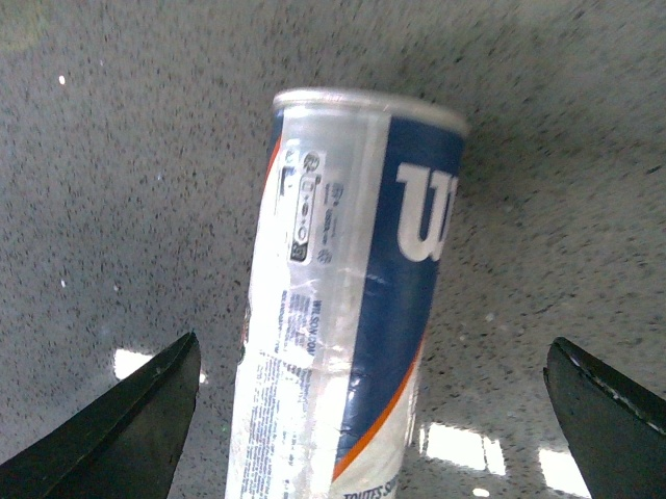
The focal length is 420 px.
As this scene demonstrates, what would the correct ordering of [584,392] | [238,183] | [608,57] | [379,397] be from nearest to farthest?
[584,392] → [379,397] → [608,57] → [238,183]

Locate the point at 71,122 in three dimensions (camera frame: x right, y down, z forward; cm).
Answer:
(-16.2, -8.2, 25.3)

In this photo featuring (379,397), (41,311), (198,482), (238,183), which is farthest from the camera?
(41,311)

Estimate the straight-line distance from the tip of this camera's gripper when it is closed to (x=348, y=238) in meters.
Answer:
0.040

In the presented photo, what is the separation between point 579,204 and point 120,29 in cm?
25.7

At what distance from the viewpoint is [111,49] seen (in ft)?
0.782

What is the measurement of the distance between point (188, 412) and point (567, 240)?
6.31 inches

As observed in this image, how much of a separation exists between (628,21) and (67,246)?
31.5 cm

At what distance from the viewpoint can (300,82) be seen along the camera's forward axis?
0.205 m

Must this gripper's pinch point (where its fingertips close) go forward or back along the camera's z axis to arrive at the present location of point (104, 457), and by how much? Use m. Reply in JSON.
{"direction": "back", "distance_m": 0.035}

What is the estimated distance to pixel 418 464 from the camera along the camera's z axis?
0.206 metres

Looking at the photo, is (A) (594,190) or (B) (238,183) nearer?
(A) (594,190)

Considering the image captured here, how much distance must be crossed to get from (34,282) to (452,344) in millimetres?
269

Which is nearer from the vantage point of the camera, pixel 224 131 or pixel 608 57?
pixel 608 57

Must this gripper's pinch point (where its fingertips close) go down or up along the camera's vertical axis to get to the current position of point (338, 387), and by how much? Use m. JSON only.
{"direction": "down", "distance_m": 0.021}

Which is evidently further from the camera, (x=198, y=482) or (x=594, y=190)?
(x=198, y=482)

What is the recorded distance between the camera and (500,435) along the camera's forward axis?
0.192 m

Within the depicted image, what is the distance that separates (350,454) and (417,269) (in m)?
0.068

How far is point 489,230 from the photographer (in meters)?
0.184

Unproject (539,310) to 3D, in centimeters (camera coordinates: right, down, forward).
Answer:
(9.0, 2.4, 18.1)

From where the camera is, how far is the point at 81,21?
243mm

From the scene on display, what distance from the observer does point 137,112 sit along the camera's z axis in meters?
0.237

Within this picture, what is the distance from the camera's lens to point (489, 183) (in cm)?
18.2

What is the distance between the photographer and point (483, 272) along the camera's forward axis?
7.36 inches

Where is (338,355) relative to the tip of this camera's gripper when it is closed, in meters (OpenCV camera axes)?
(-0.006, 0.010, 0.034)

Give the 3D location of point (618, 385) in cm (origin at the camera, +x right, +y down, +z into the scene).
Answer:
(5.5, 2.5, 7.9)

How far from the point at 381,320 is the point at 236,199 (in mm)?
123
